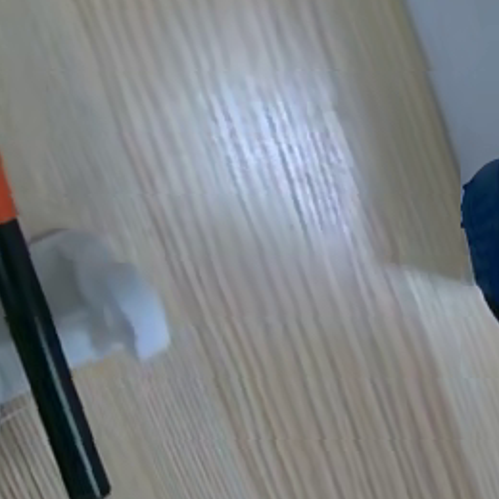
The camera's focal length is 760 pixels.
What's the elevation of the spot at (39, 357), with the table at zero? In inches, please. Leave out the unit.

1.4

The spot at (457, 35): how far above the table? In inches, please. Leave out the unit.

1.0

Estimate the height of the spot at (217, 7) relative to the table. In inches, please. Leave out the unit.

0.0

